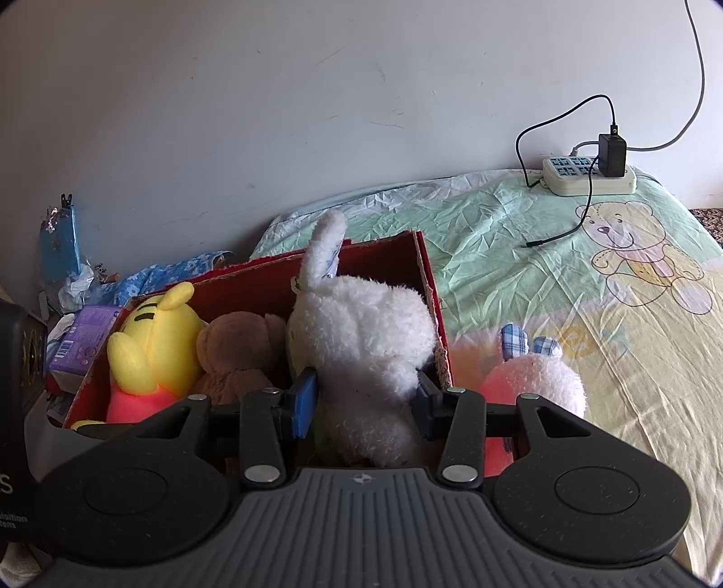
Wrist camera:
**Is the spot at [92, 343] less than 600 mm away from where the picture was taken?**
Yes.

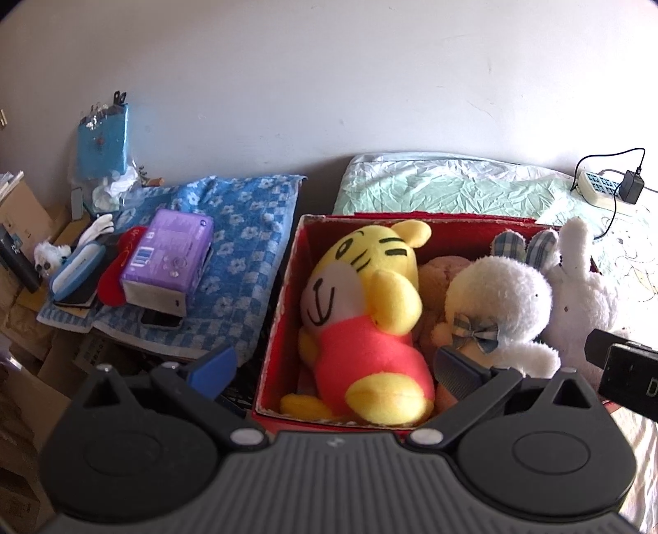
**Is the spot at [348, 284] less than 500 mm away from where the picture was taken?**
Yes.

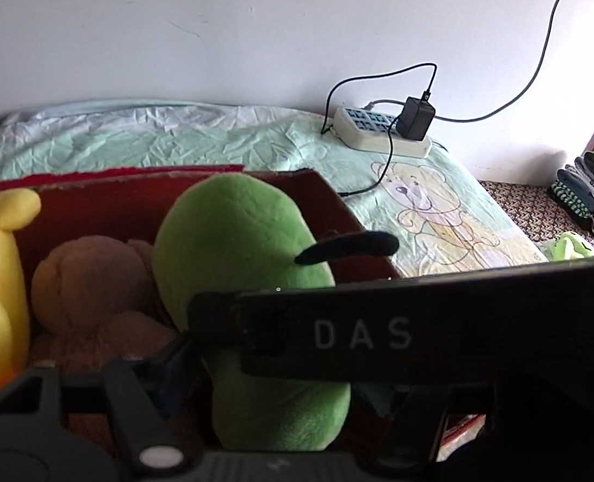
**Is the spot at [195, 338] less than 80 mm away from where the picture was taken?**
No.

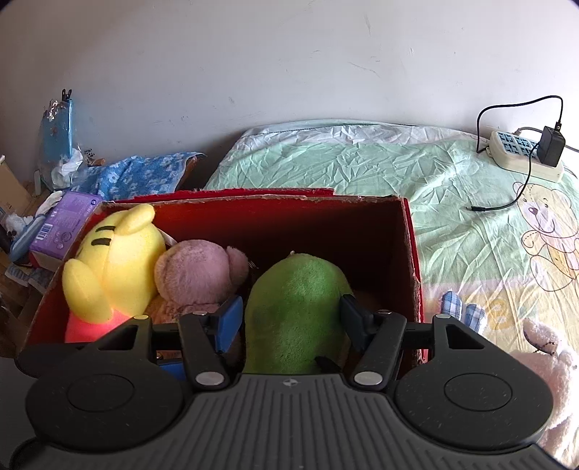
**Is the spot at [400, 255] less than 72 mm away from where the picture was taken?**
No.

